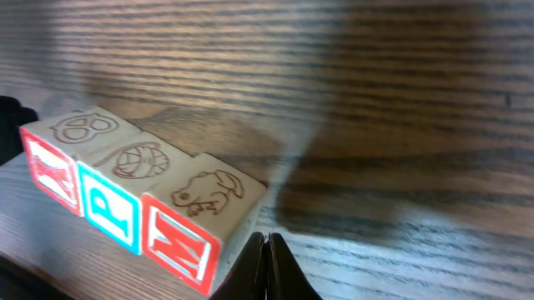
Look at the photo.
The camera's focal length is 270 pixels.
In the left-right direction, the red-printed block seen at column 52, row 167 is displaced from the claw by 0.078 m left.
The along-axis distance from the fingertips to the red-printed block seen at column 52, row 167 works out to 0.015 m.
In my own camera frame, to point at the red-printed block seen at column 52, row 167 I have to go up.
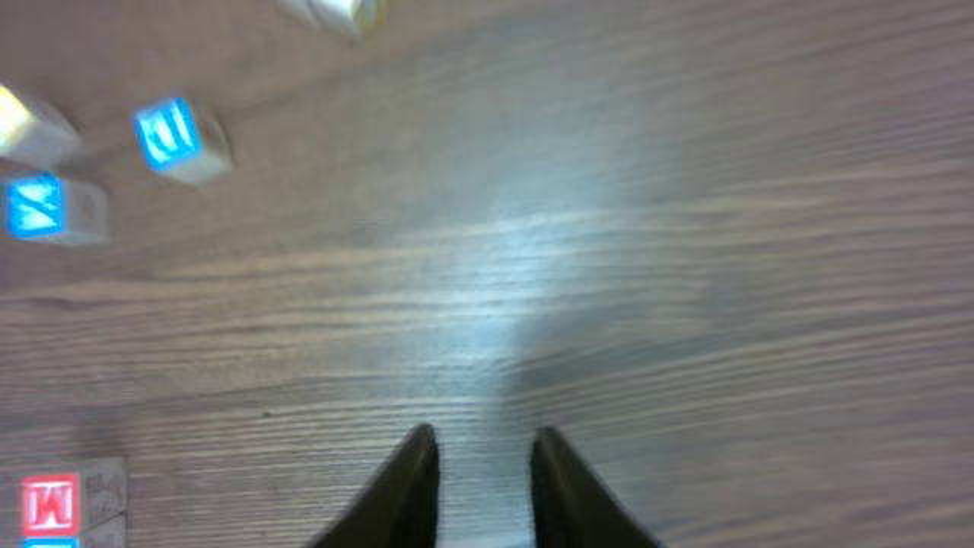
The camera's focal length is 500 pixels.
In the left-right direction, the red-printed block seen at column 72, row 500 is displaced from the claw by 0.208 m left.
The along-axis distance from the fingertips to the red-printed block seen at column 72, row 500 works out to 0.104 m.
In my own camera frame, to point at the red-printed block seen at column 72, row 500 I have to go down.
